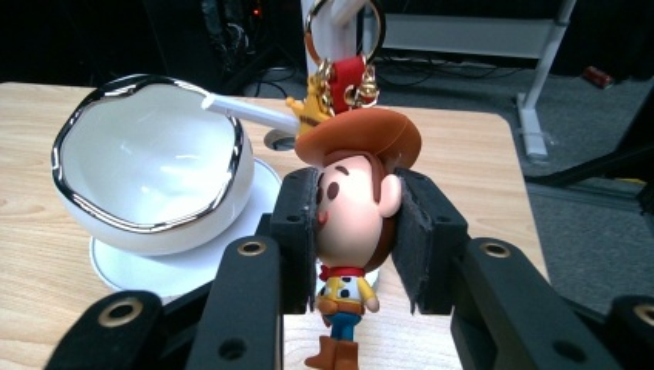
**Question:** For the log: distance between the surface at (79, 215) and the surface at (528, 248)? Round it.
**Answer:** 32 cm

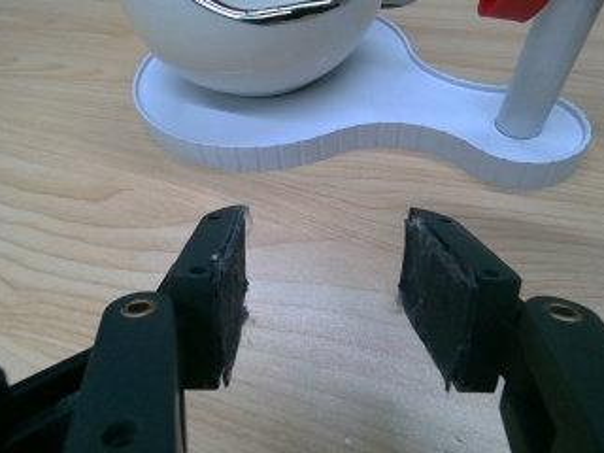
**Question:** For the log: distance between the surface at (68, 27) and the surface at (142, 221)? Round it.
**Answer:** 26 cm

